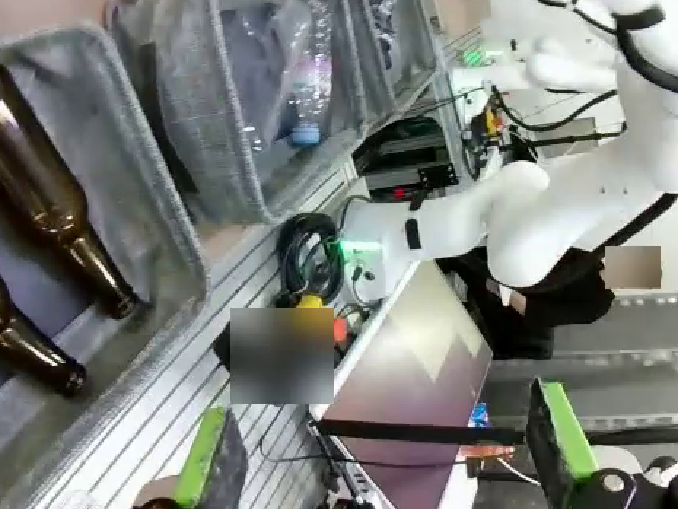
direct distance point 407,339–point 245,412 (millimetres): 459
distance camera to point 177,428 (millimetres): 622
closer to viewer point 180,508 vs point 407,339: point 180,508
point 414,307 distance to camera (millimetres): 1176
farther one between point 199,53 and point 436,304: point 436,304
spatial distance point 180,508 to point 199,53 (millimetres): 339
